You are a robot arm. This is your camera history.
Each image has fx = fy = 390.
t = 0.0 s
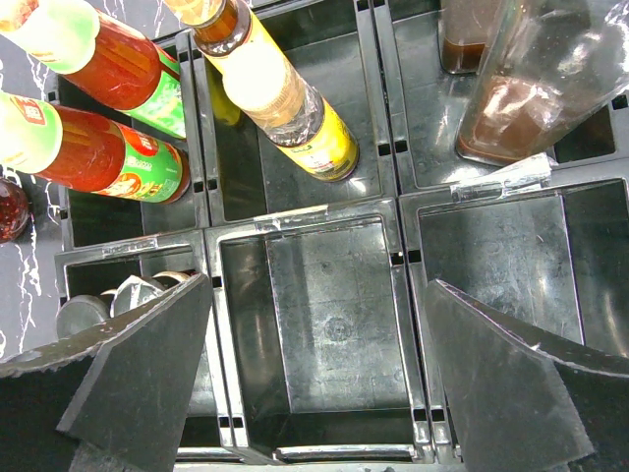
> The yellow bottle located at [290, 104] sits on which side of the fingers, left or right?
left
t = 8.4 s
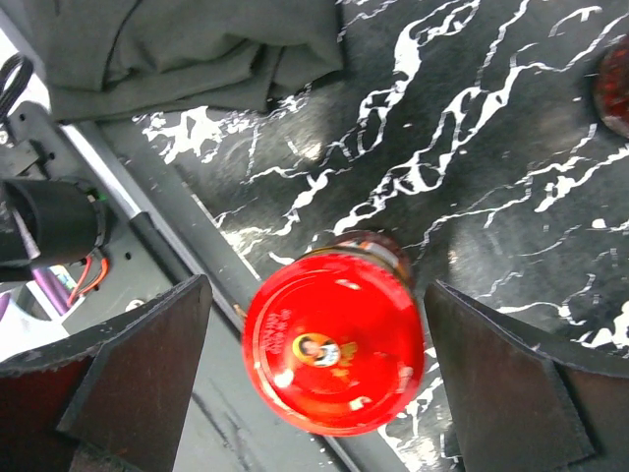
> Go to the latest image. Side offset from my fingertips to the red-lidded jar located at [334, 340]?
right: 0.3 inches
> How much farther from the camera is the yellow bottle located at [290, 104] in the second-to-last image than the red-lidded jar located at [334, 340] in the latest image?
1.7 inches
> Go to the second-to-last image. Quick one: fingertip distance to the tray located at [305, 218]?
3.3 inches
